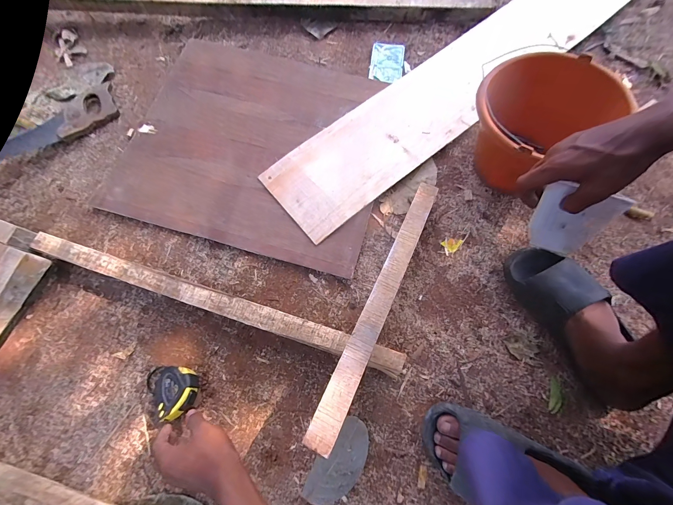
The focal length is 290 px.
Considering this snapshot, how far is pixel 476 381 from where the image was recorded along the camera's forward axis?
19.93 inches

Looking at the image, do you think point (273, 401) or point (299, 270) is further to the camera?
point (299, 270)

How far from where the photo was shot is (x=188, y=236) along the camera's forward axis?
0.609 meters

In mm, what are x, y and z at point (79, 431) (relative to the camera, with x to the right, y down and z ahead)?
(-444, 309, 503)

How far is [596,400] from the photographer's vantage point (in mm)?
485

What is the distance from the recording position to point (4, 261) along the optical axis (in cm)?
52.1

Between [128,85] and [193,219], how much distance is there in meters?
0.460

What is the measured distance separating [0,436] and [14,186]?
0.518m

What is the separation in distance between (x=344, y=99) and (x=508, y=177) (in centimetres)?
41.8

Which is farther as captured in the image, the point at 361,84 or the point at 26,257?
the point at 361,84

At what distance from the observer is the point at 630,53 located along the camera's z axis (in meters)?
0.743

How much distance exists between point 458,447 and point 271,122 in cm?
74.0

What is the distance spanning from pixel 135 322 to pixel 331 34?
85.4 cm

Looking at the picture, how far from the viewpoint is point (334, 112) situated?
70.0 centimetres

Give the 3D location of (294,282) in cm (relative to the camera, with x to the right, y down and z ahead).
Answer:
(-8.4, 6.0, 58.2)

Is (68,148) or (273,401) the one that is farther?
(68,148)

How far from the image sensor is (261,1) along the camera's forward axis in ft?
2.531

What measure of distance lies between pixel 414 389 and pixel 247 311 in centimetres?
32.1

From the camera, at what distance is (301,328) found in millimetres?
492

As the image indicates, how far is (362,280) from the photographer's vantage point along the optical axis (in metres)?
0.577

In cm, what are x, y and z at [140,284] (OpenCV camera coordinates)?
(-35.4, 5.7, 52.5)

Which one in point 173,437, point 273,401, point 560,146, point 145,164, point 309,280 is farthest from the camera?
point 145,164

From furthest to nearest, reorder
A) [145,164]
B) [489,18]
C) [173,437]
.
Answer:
[489,18], [145,164], [173,437]
